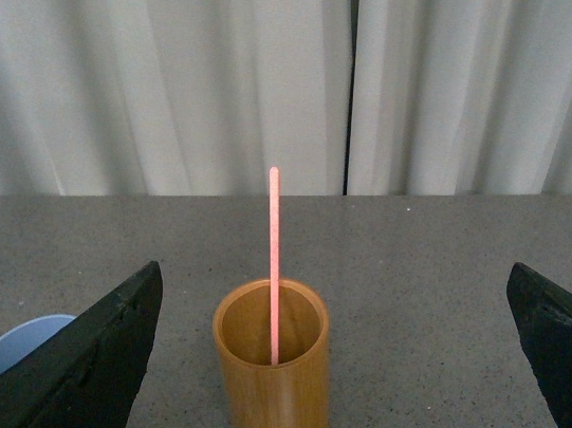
| the blue cup offset from the jaw tips along pointing direction | 140 millimeters |
| the blue cup L-R distance from jaws | 209 millimeters to the left |
| Wrist image vertical direction from the tool axis for the blue cup | down |
